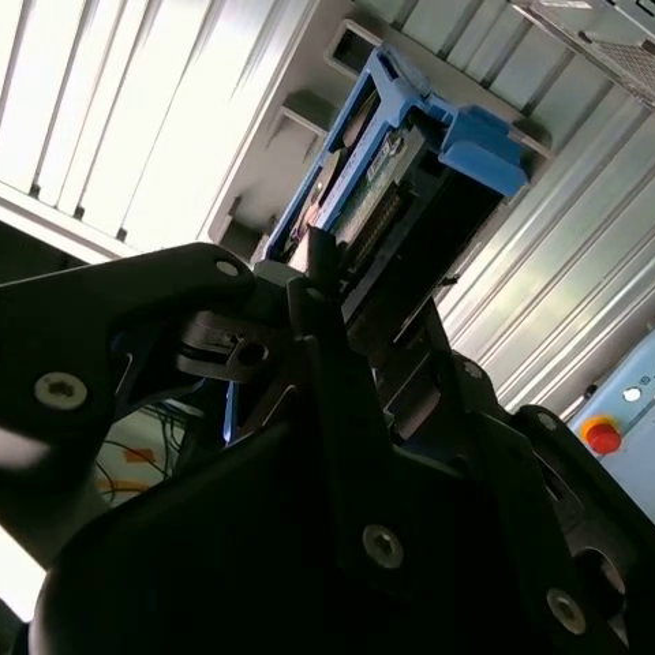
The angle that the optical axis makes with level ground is 58 deg.
